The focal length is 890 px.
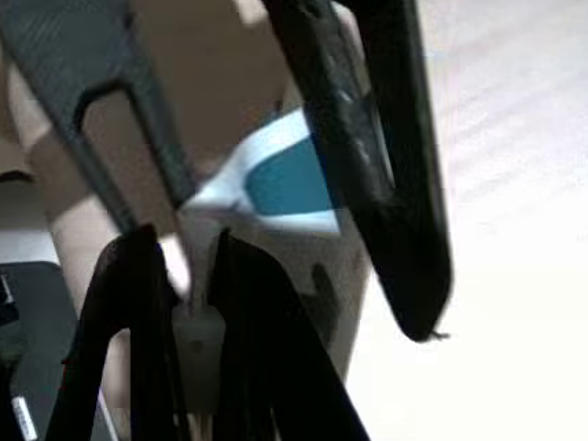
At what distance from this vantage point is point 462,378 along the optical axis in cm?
28.6

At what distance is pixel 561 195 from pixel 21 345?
0.648 metres

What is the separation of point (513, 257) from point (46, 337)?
1.872 ft

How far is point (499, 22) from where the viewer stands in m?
0.303

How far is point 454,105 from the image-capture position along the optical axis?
299 mm

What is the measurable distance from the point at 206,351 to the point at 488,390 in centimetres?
19.7

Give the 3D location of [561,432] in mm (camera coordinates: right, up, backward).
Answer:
(79, -64, -285)

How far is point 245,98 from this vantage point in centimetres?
29.7

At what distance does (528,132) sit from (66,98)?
183 millimetres

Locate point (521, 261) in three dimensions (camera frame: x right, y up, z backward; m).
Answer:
(0.068, -0.013, -0.292)

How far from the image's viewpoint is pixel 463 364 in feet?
0.941

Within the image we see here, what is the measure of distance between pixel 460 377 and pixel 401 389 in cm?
1.8

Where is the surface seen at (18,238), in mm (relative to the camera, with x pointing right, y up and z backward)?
(-249, -15, -782)

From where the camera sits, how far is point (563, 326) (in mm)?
290

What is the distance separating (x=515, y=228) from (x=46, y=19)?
0.184m

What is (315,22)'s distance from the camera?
15.4 cm

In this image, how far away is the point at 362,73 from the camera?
0.154 metres

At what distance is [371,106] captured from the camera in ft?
0.505
